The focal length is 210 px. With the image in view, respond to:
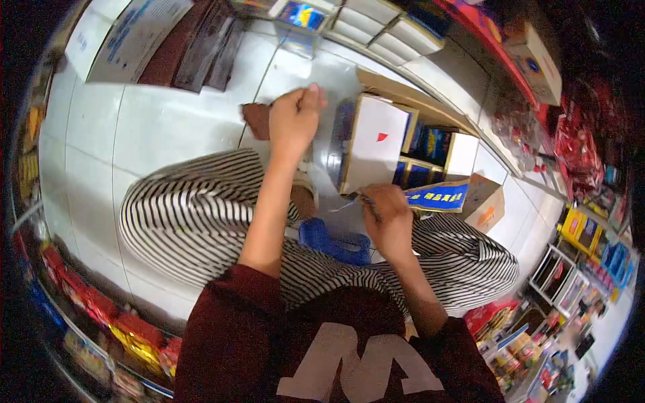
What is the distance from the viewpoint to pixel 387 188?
11.37 inches

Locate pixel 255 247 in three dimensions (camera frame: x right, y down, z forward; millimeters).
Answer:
(-90, 55, 236)

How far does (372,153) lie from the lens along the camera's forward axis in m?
0.359

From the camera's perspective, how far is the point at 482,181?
0.557 meters

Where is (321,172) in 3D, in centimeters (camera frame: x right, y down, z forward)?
(-2.3, -8.1, 56.1)

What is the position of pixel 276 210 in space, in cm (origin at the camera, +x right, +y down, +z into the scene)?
(-6.0, 0.8, 23.0)

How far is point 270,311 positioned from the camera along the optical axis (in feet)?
0.920

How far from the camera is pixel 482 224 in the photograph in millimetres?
549

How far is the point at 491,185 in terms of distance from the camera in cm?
55.8

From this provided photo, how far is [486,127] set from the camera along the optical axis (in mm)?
507

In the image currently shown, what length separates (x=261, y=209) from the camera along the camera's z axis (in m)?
0.230

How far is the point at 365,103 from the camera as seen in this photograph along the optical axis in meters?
0.329
